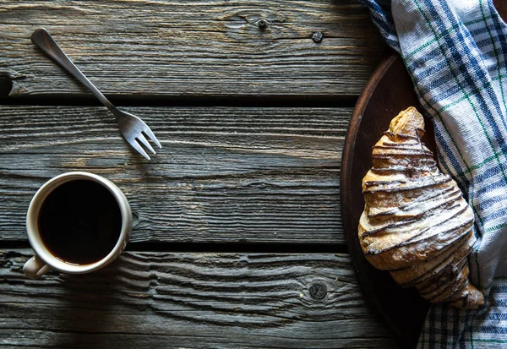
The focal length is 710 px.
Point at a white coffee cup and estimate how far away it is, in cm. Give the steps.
Pixel: (46, 254)
Endpoints: (23, 267), (122, 193)
Size in pixels = sqrt((122 - 23)^2 + (267 - 193)^2) = 124 px
Actual size: about 9.4 cm
Depth = focal length * actual size / size in pixels = 710 * 9.4 / 124 = 53.8 cm
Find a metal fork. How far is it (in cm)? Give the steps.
Pixel: (122, 117)
Endpoints: (35, 31), (155, 153)
Size in pixels = sqrt((155 - 35)^2 + (153 - 31)^2) = 171 px
Actual size: about 14.0 cm
Depth = focal length * actual size / size in pixels = 710 * 14.0 / 171 = 58.1 cm
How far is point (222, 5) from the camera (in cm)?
59.5
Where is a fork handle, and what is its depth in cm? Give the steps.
Pixel: (67, 62)
Endpoints: (34, 31), (114, 111)
Size in pixels = sqrt((114 - 34)^2 + (111 - 31)^2) = 113 px
Actual size: about 9.4 cm
Depth = focal length * actual size / size in pixels = 710 * 9.4 / 113 = 59.1 cm
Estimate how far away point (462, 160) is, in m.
0.550
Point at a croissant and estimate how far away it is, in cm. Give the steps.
Pixel: (417, 218)
Endpoints: (390, 122), (444, 301)
Size in pixels = sqrt((444 - 390)^2 + (301 - 122)^2) = 187 px
Actual size: about 13.6 cm
Depth = focal length * actual size / size in pixels = 710 * 13.6 / 187 = 51.6 cm
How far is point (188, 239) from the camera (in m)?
0.579
